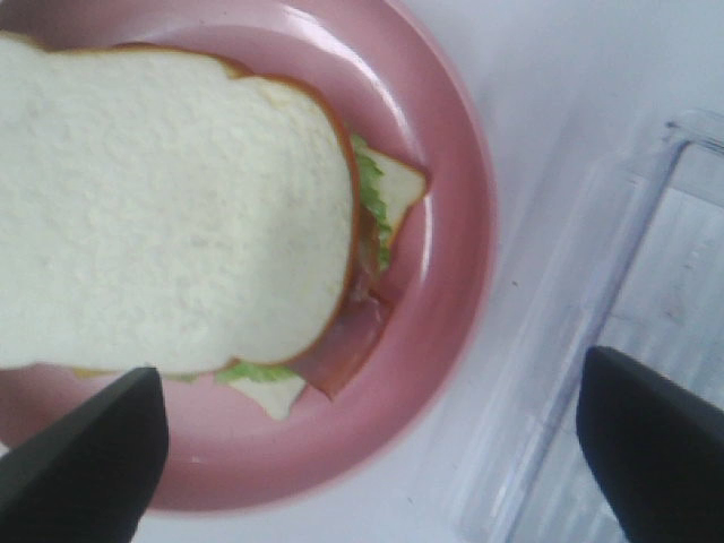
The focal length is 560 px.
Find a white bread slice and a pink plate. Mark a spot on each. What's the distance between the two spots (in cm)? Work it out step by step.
White bread slice: pixel (179, 195), depth: about 17.6 cm
Pink plate: pixel (376, 65), depth: about 21.4 cm
Difference across the image: about 8.1 cm
Depth difference = 21.4 - 17.6 = 3.8 cm
Total distance = sqrt(difference across the image^2 + depth difference^2) = sqrt(8.1^2 + 3.8^2) = 8.9 cm
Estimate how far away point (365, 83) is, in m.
0.22
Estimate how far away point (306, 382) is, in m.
0.21
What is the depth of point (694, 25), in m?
0.23
